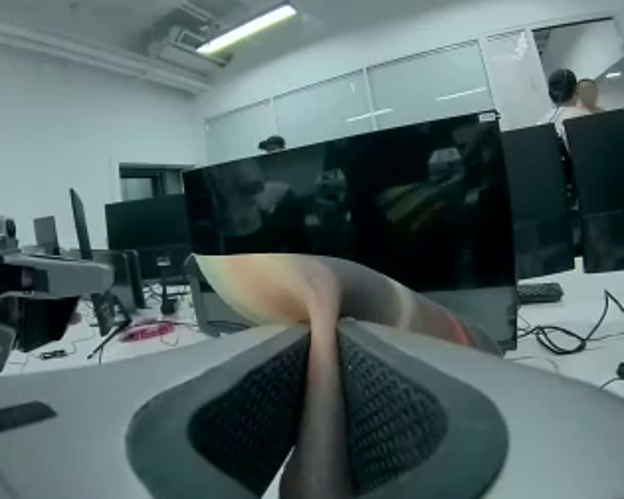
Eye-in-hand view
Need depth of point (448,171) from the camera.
0.39 metres
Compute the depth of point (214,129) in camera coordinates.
3.84 metres
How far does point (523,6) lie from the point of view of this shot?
1.82 metres
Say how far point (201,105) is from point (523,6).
4.24 metres
